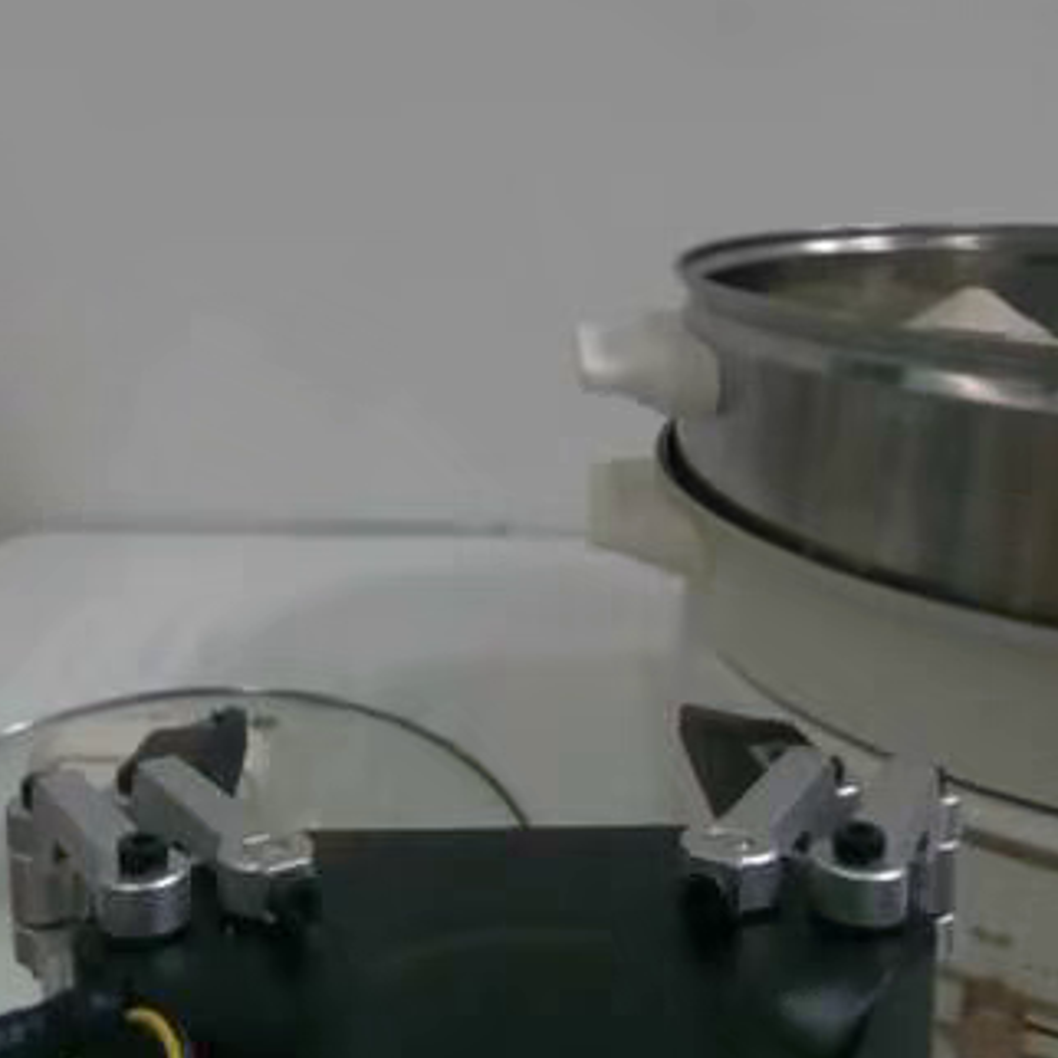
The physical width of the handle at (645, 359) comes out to 2 inches.
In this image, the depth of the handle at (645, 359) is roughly 14 inches.
